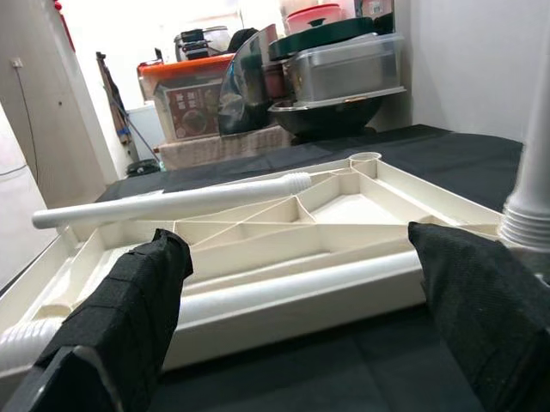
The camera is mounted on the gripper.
Can you tell how far the spot at pixel [62, 234] is from the camera?
(A) 45.8 centimeters
(B) 92.5 centimeters
(A) 45.8 centimeters

camera to the spot at pixel [356, 359] longer than camera to the spot at pixel [381, 212]?
(A) No
(B) Yes
(A) No

What is the depth value of the spot at pixel [165, 112]?
(A) 124.9 centimeters
(B) 420.9 centimeters
(C) 229.3 centimeters
(A) 124.9 centimeters

